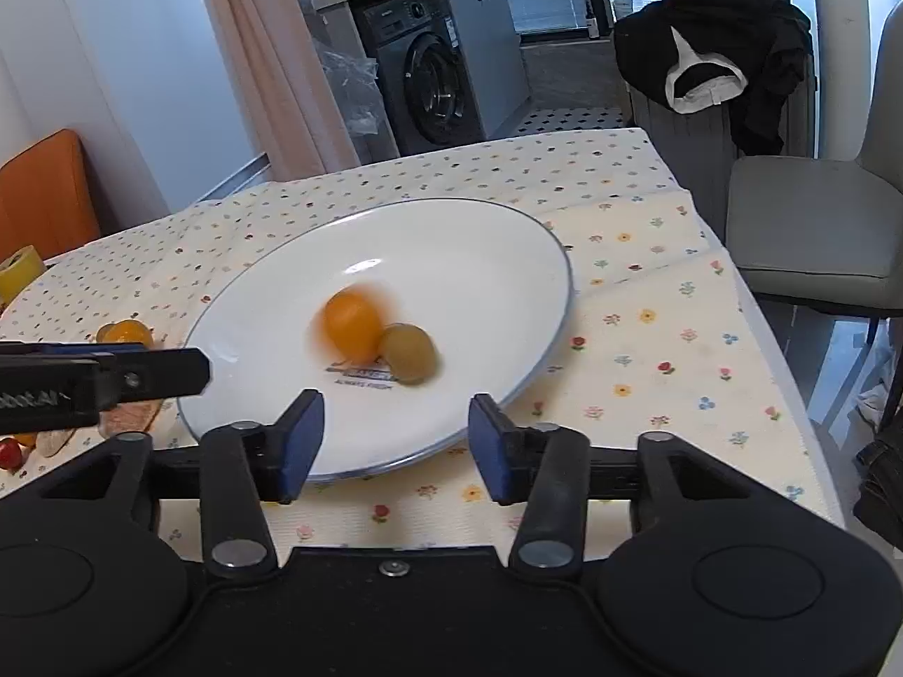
Suppose a pointer is wrongly resting on the grey chair @ (820, 222) instead of the yellow tape roll @ (17, 271). To fix it, should it slide left or right in the picture?
Left.
Drag the grey chair @ (820, 222) horizontally toward the nearest side edge of the frame. Which of its sides is at the back, left or right?
Left.
If the rule is 'grab the grey chair @ (820, 222) unless it is farther from the camera than the brown kiwi @ (410, 351)', should the grey chair @ (820, 222) be grabbed?
No.
Suppose a toy car drives from the yellow tape roll @ (17, 271) straight to the photo's right side. Does it have to cross the middle of the photo?
Yes.
